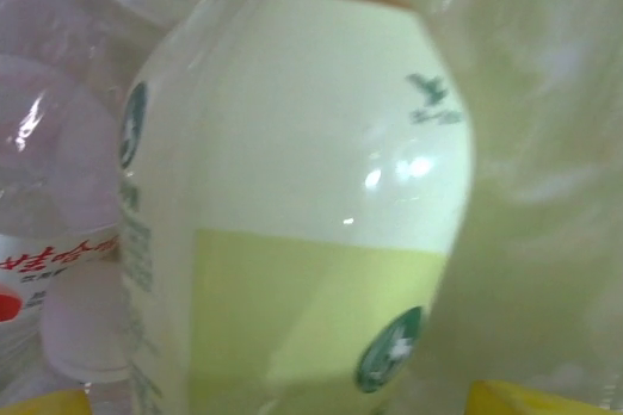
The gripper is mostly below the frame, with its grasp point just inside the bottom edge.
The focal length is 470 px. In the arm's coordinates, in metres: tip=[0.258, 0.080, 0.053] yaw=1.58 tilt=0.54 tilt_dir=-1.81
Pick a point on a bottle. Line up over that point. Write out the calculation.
Bottle: pixel (296, 146)
Spot straight below the gripper: (278, 409)
Gap right in the picture: about 0.011 m
Gap up in the picture: about 0.054 m
Picture right, in the arm's axes = (cos(yaw), sin(yaw)) = (cos(1.58), sin(1.58)) = (-0.009, 1.000)
Picture up, in the arm's axes = (-sin(yaw), cos(yaw)) = (-1.000, -0.009)
Move = gap right * picture right + gap up * picture up = 0.011 * (-0.009, 1.000) + 0.054 * (-1.000, -0.009) = (-0.054, 0.011) m
Goal = tip + move = (0.258, 0.080) + (-0.054, 0.011) = (0.204, 0.091) m
Length of the move = sqrt((-0.054)^2 + 0.011^2) = 0.055 m
Lined up to begin with (within 0.02 m)? 0.055 >= 0.02, so no
